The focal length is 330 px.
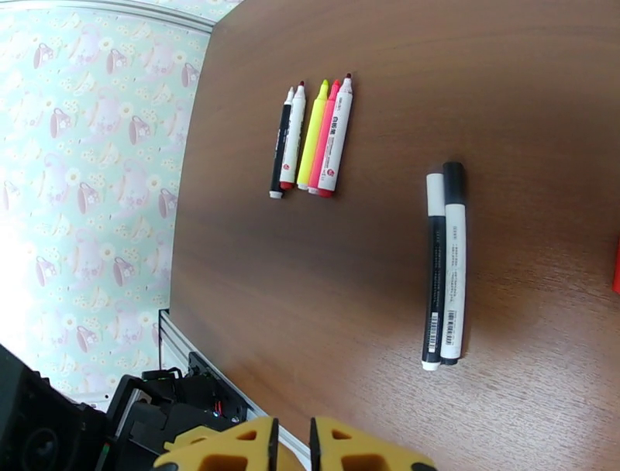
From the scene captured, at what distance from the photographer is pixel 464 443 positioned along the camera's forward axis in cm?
19.9

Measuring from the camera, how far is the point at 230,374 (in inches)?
18.32

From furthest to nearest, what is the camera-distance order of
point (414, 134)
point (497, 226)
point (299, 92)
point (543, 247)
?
point (299, 92) → point (414, 134) → point (497, 226) → point (543, 247)

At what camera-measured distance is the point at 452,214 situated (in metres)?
0.207

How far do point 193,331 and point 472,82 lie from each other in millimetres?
574

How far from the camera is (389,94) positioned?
0.259 m

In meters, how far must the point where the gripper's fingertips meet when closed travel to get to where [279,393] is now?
0.307

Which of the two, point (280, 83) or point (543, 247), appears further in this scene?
point (280, 83)

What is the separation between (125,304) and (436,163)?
694 millimetres

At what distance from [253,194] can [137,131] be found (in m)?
0.405

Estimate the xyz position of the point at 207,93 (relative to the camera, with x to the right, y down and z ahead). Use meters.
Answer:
(-0.191, -0.331, 0.572)

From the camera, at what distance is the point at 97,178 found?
0.577 m

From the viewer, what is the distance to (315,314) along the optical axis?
0.330 m

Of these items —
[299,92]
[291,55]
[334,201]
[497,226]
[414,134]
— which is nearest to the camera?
[497,226]

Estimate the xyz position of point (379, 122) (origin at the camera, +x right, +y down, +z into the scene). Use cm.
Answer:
(6.9, -12.2, 26.9)

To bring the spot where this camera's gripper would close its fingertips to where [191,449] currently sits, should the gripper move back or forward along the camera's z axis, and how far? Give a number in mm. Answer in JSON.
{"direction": "back", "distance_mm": 24}

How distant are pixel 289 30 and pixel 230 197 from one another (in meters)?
0.266

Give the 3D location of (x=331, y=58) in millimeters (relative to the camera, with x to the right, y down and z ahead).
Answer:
(32, -225, 313)

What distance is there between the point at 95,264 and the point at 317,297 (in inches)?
21.43

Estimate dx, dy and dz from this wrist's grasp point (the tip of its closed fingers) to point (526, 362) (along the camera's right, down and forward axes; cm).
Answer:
(15.0, 2.2, 8.1)

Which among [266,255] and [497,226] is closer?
[497,226]

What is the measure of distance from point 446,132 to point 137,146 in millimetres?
639

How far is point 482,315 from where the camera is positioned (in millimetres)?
201

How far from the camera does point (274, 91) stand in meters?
0.394

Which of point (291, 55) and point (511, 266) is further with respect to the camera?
point (291, 55)

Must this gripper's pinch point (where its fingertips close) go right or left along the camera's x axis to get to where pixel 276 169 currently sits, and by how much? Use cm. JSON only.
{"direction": "left", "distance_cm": 3.2}

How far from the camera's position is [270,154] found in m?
0.397
